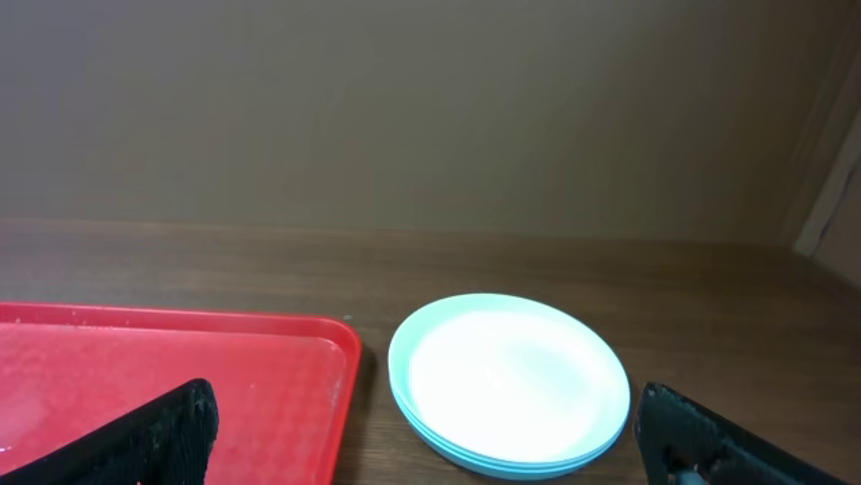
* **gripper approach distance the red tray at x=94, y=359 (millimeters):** 216
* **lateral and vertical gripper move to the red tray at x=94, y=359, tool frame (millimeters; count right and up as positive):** [-281, -170]
